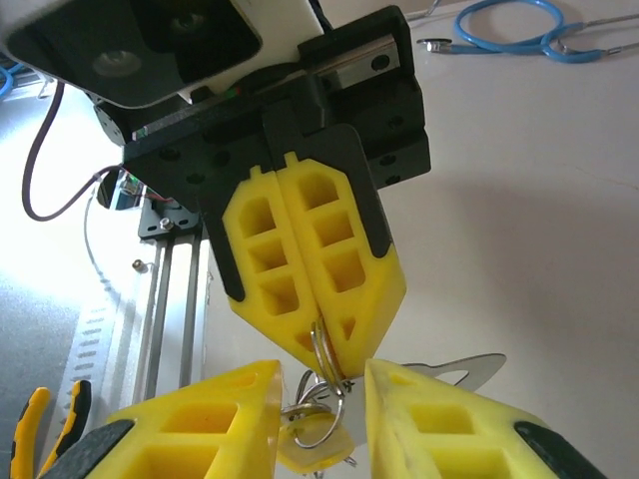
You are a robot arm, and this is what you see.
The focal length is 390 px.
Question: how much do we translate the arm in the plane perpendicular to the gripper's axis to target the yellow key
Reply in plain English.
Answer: You'd go 0.4 cm left and 2.7 cm down.

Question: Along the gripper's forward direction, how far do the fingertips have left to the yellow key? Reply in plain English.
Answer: Approx. 0.7 cm.

